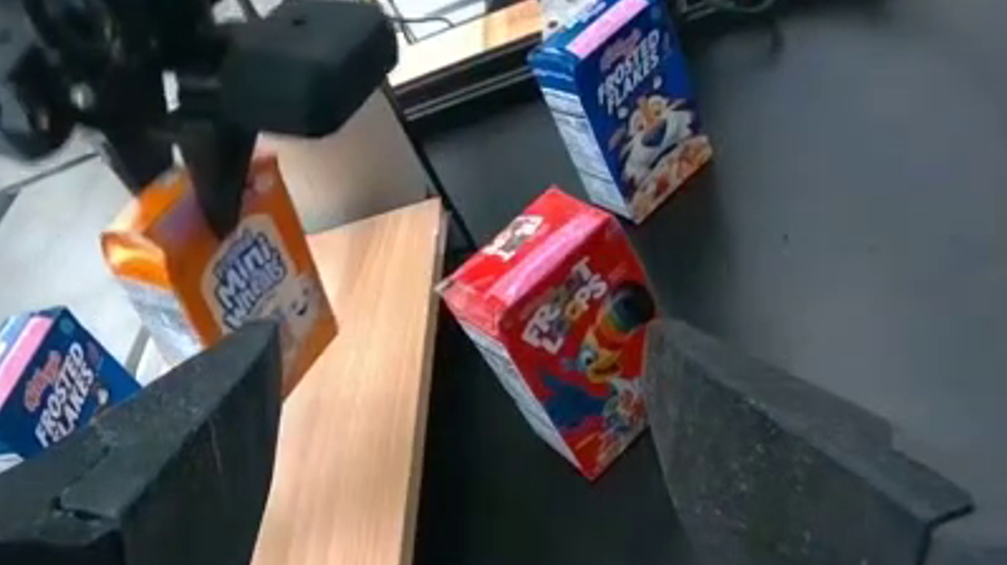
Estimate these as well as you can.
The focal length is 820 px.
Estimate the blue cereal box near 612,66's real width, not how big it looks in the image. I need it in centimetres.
8.0
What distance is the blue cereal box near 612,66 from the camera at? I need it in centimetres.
45.3
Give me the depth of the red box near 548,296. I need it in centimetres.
33.8
